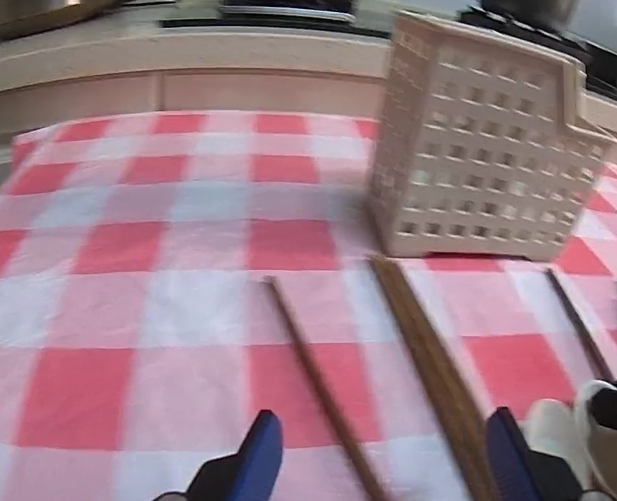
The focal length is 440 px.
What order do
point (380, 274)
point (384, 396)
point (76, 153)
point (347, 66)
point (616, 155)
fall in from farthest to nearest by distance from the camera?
point (616, 155) → point (347, 66) → point (76, 153) → point (380, 274) → point (384, 396)

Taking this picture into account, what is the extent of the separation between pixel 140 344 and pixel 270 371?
68 millimetres

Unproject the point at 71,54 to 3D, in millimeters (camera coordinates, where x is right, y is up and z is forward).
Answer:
(-277, 228, 417)

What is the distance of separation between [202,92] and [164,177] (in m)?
0.180

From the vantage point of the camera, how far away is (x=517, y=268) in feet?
0.944

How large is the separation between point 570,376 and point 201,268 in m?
0.222

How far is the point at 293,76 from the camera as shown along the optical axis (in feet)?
1.574

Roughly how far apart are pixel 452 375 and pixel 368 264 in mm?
95

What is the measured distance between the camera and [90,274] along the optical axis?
0.813ft

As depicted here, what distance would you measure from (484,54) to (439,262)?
139mm

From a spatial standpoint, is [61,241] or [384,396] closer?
[384,396]

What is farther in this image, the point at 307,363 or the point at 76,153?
the point at 76,153

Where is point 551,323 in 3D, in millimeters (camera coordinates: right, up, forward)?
(150, -43, 242)

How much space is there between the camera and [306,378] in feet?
0.648

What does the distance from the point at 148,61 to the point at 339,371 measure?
16.08 inches

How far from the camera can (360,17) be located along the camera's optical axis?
2.280ft

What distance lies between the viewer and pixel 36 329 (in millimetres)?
208

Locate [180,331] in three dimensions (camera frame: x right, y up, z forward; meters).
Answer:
(-0.066, -0.039, 0.217)

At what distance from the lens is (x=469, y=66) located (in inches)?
8.21

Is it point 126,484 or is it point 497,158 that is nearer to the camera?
point 126,484

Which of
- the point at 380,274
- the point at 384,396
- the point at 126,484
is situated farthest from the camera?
the point at 380,274

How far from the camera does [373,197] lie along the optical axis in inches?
12.30

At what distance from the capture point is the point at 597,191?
1.478 ft
